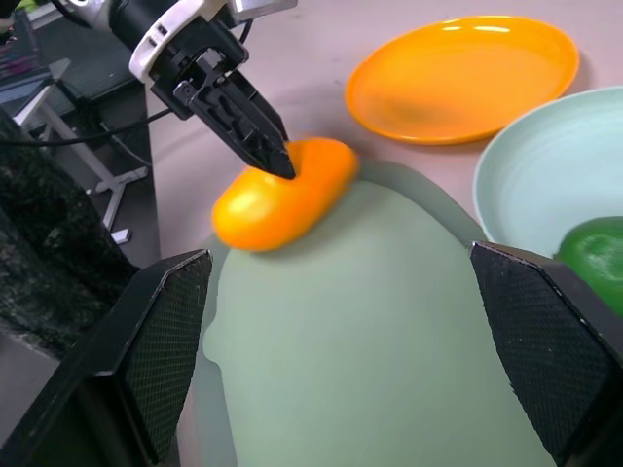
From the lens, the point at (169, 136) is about 16.8 inches away.
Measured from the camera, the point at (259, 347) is 9.3 inches away.
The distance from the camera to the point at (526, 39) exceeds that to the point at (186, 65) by 4.4 inches.
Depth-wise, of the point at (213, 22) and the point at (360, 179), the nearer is the point at (213, 22).
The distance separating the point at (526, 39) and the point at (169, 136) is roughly 14.4 inches.
